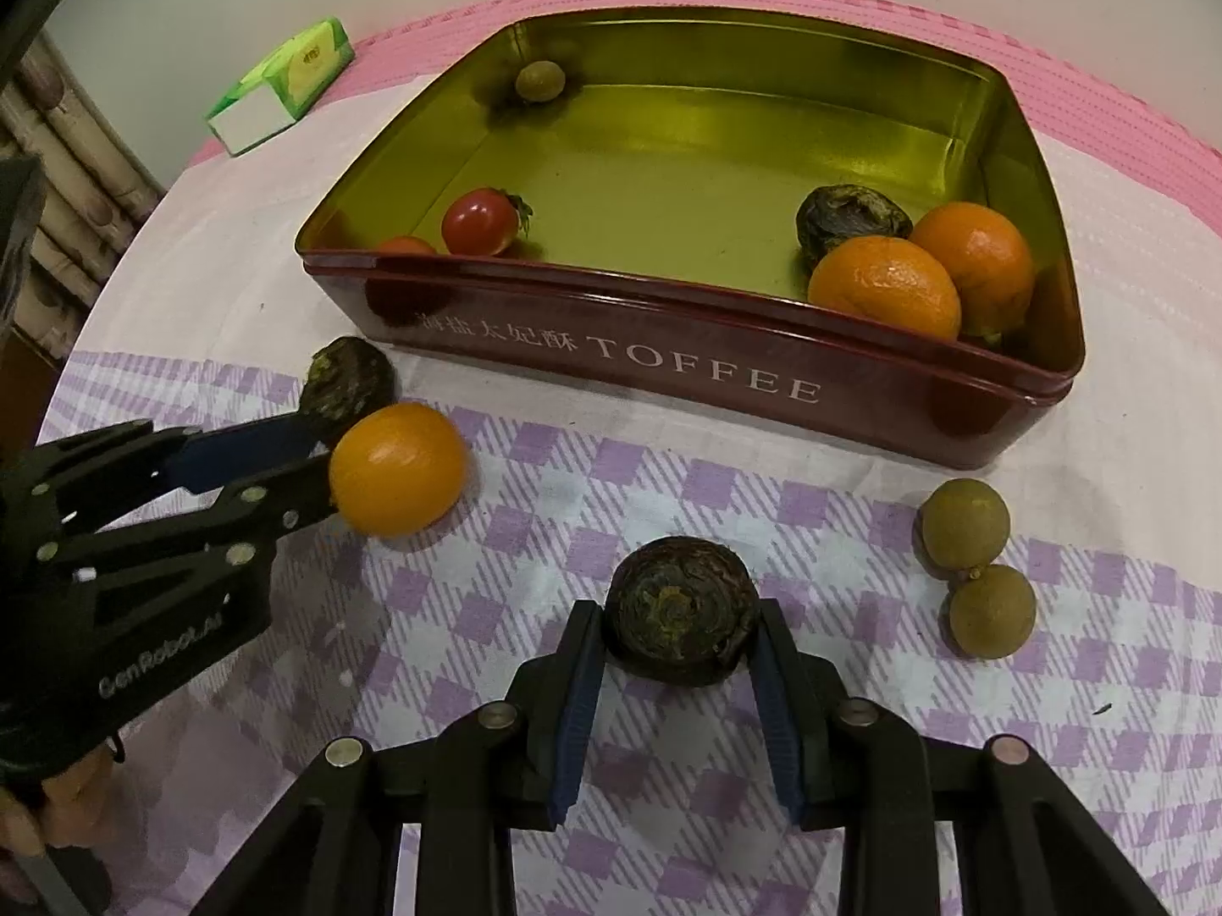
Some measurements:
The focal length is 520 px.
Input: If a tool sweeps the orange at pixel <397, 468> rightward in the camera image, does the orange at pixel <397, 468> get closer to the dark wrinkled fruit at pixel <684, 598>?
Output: Yes.
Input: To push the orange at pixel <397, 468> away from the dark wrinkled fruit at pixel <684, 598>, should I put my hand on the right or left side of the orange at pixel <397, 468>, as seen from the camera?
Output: Right.
